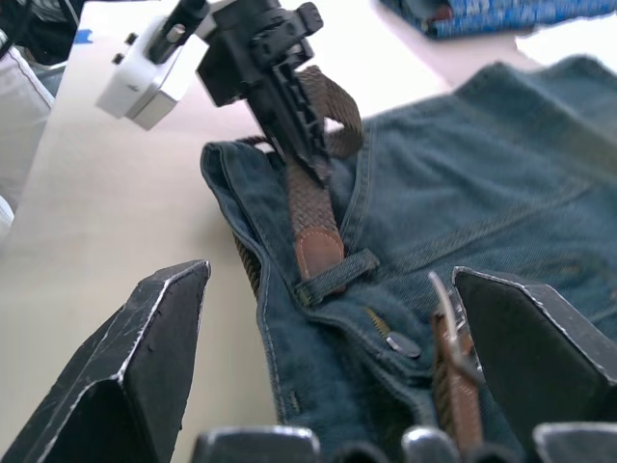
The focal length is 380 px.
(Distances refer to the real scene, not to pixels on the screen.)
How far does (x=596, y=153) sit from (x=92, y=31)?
550 mm

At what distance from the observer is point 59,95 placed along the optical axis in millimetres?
347

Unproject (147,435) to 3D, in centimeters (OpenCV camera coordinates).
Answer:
(-2.7, 3.5, 6.4)

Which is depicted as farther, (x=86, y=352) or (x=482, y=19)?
(x=482, y=19)

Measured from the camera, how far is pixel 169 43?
0.171 m

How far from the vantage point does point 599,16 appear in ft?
1.697

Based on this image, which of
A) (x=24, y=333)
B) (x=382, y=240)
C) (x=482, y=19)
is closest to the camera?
(x=24, y=333)

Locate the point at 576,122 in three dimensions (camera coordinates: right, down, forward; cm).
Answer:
(22.1, -9.0, 31.0)

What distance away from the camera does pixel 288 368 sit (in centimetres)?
15.6

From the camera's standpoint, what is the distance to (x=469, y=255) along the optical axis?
0.227 m

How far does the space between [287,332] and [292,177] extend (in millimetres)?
90

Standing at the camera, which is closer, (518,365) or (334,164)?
(518,365)

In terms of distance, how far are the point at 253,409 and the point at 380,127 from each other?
240 millimetres

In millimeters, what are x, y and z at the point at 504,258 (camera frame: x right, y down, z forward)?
(116, 17, 224)

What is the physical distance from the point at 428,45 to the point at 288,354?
0.434 meters

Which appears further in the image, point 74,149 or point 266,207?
point 74,149

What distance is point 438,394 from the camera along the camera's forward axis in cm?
14.9

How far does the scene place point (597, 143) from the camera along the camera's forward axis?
297mm

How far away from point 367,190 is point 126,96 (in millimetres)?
155

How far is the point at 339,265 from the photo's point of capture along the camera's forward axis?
0.650 feet

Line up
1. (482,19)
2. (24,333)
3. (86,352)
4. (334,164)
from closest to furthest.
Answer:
(86,352) → (24,333) → (334,164) → (482,19)

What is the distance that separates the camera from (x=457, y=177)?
28.1 centimetres

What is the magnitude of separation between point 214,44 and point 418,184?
0.537 ft
